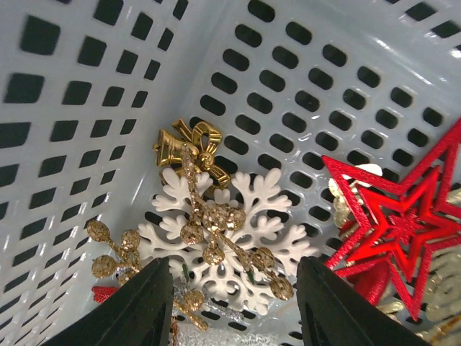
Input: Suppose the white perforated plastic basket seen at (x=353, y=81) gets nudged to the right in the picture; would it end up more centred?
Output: No
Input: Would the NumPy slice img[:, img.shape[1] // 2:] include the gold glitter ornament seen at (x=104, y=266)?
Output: No
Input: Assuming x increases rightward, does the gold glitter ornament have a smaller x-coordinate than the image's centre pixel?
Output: Yes
